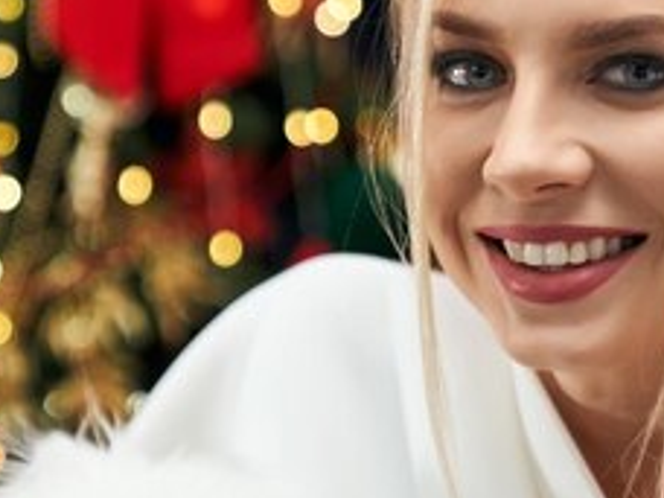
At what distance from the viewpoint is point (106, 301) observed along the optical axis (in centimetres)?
254

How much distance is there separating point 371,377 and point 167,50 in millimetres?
1134

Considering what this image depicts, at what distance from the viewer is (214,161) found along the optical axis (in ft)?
8.71

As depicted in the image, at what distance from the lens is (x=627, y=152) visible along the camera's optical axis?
4.21 ft

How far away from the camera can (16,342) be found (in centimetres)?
255

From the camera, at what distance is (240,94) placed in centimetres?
269

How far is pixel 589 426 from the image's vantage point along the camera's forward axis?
4.95 ft

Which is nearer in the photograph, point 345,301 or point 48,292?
point 345,301

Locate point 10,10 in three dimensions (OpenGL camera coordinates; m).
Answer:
(-0.35, 0.26, -2.58)

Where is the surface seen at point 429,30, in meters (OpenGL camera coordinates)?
(0.06, 0.12, -1.33)

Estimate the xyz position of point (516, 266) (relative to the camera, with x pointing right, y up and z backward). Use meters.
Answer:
(0.10, -0.01, -1.32)

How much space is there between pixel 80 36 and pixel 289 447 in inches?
44.4

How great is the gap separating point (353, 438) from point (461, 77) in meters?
0.24

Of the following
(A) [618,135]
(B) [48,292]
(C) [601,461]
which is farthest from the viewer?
(B) [48,292]

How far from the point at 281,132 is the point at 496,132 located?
1.47 metres

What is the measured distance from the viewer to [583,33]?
1.28m

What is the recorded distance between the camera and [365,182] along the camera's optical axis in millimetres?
2553

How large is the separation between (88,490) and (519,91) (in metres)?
0.32

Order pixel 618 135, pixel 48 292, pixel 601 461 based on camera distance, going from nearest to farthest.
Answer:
pixel 618 135 → pixel 601 461 → pixel 48 292

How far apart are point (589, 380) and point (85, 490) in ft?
1.19

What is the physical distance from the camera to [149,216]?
2585mm

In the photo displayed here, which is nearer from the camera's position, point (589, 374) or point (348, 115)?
point (589, 374)
